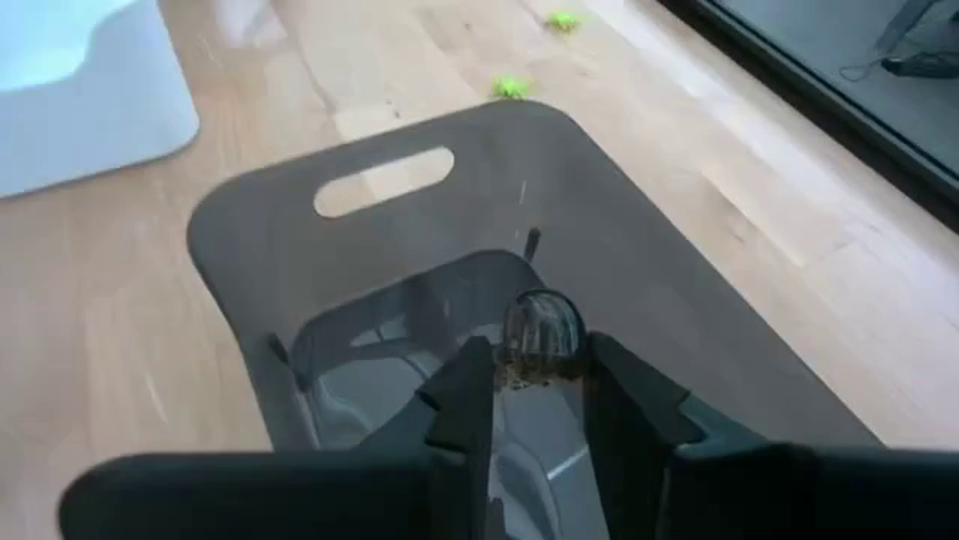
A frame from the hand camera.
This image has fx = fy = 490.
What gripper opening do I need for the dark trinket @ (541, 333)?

1.8 cm

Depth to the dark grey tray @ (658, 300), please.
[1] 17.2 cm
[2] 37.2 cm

1

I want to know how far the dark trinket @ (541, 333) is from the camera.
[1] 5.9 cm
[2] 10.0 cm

2

